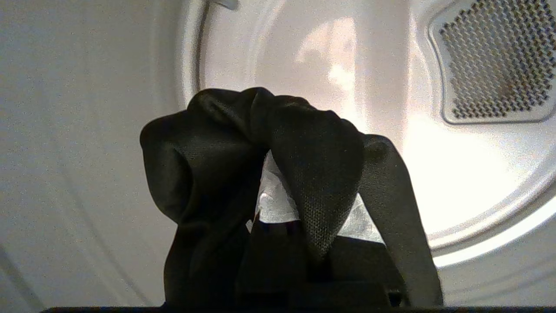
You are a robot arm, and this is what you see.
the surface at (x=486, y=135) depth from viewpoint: 384mm
